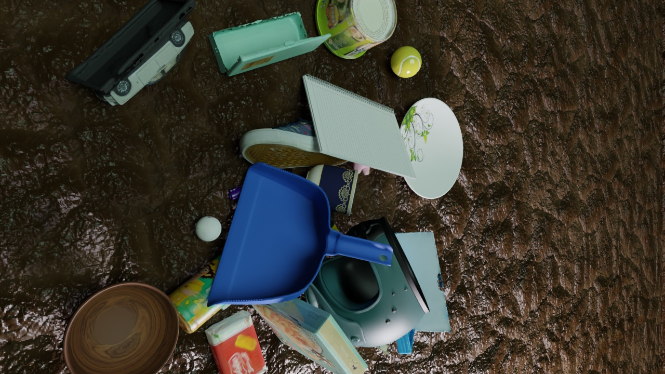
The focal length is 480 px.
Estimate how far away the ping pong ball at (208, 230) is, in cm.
75.8
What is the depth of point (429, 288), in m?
0.962
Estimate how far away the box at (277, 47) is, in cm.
79.4
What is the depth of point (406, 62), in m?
0.984
